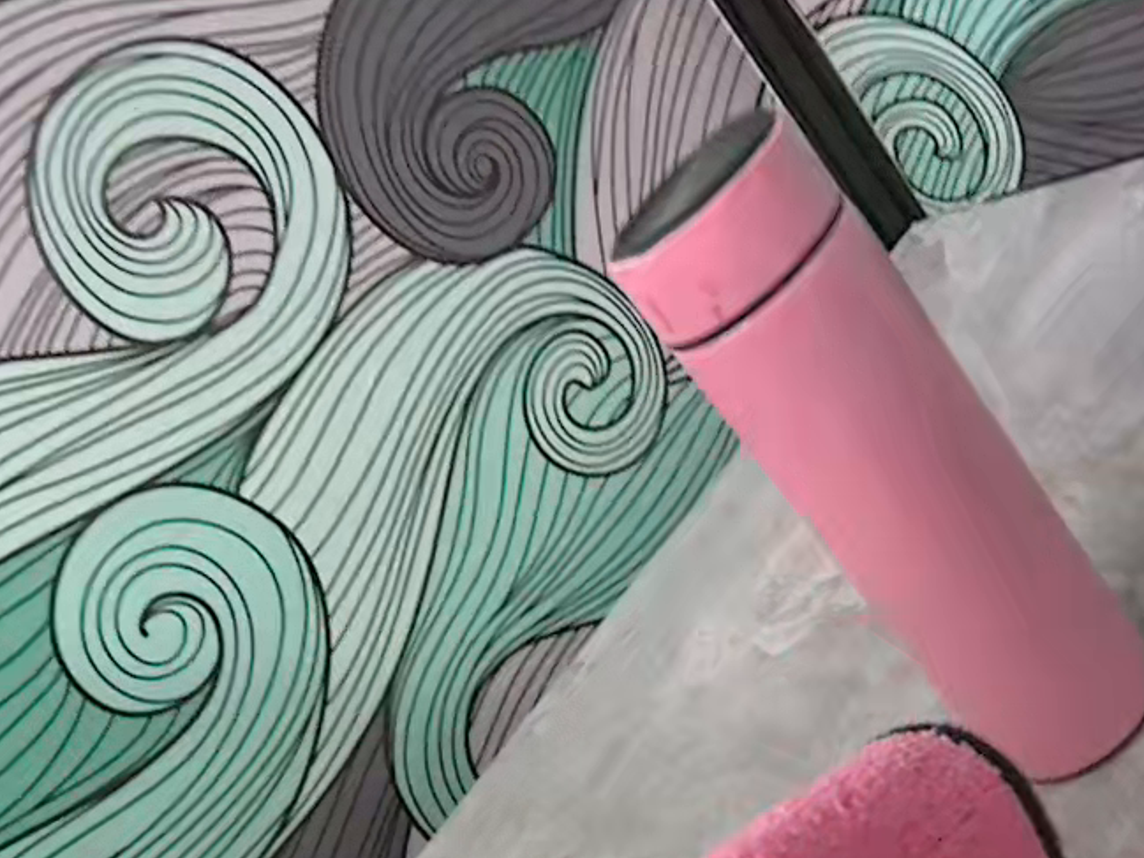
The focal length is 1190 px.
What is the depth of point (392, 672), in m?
0.769
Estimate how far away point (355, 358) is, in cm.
73.8
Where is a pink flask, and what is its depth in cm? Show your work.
Pixel: (755, 273)
Opposite edges: (809, 523), (977, 396)
Size in pixels = √((977 - 809)² + (523 - 396)²) = 211 px
Actual size ≈ 6.0 cm
Distance = focal length × actual size / size in pixels = 1190 × 6.0 / 211 = 33.8 cm
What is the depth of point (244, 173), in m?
0.694
